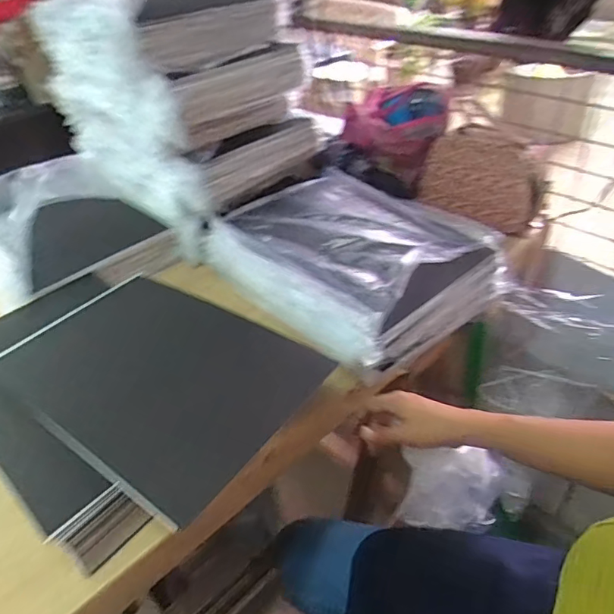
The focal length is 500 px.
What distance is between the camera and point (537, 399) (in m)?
1.017

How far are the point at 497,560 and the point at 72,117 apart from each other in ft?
3.665

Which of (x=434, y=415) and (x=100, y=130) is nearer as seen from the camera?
(x=434, y=415)

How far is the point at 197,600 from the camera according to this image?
1211 mm

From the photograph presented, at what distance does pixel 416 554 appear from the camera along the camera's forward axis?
2.128 feet

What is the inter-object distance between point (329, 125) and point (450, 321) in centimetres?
69.7

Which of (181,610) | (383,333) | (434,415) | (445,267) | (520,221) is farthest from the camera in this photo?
(181,610)

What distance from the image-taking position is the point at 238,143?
0.898 m

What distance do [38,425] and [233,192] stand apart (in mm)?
507

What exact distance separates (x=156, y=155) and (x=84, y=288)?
242 millimetres

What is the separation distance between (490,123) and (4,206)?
955 mm

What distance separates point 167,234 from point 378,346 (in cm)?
47.5

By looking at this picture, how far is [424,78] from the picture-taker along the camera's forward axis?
1089 millimetres

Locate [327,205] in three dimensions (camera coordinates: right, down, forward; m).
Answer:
(0.036, -0.182, 0.901)

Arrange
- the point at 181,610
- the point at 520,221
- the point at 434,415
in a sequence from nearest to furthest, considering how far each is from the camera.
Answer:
the point at 434,415, the point at 520,221, the point at 181,610

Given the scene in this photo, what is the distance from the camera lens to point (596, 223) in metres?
0.974

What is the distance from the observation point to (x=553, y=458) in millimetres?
530

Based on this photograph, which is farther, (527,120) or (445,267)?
(527,120)

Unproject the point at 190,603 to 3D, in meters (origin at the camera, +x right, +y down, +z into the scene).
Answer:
(-0.280, 0.711, 1.202)

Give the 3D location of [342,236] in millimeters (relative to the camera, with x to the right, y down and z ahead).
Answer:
(56, -112, 796)

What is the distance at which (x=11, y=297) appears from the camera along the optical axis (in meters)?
0.765

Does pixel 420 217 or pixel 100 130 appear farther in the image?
pixel 100 130

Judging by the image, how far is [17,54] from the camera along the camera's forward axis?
2.330 meters
